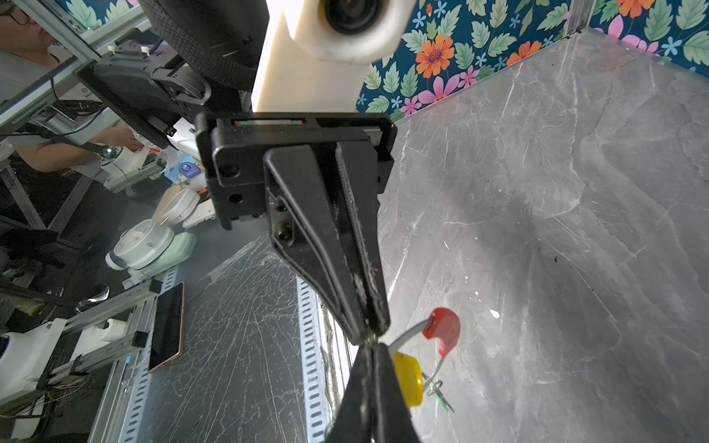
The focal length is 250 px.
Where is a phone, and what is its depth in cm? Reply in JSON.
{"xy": [168, 333], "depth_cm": 52.9}
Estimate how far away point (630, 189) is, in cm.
39.6
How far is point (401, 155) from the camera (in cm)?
59.9
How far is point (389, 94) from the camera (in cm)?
68.4
